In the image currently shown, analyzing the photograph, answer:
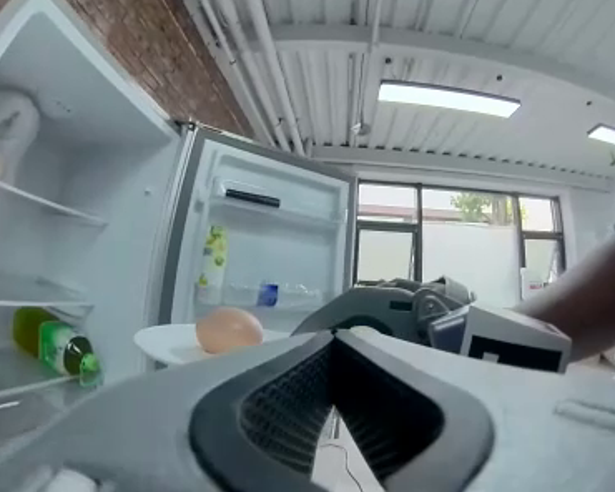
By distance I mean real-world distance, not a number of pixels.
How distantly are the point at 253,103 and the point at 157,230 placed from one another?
73.80 inches

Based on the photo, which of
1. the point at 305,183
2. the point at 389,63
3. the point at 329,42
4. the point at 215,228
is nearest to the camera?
the point at 215,228

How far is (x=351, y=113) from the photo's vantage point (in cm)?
252.7

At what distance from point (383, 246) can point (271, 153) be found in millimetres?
3056

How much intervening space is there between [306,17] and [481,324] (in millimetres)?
2134

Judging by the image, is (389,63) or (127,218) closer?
(127,218)

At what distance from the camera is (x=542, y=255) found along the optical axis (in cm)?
302.7

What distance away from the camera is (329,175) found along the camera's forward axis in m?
0.719

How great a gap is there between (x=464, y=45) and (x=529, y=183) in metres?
2.913

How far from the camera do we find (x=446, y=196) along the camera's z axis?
3308mm

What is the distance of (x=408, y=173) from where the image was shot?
3245mm

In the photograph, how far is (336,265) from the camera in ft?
2.317

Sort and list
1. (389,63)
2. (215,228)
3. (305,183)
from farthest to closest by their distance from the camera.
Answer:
(389,63) > (305,183) > (215,228)

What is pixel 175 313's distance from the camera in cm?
52.1

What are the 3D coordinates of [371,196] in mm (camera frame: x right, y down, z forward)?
(931, -711, 3523)

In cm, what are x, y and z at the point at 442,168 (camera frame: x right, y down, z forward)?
(183.3, -102.7, 298.0)

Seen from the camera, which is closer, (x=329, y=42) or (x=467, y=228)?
(x=329, y=42)

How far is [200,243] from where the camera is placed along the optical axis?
1.748 ft

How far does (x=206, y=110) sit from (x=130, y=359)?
1.706 metres

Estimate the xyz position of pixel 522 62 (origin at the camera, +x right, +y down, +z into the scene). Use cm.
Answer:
(163.5, -138.2, 118.4)

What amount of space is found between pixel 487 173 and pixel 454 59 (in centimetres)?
219.5

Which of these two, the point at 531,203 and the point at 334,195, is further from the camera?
the point at 531,203

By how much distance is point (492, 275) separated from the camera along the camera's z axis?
3.117 meters
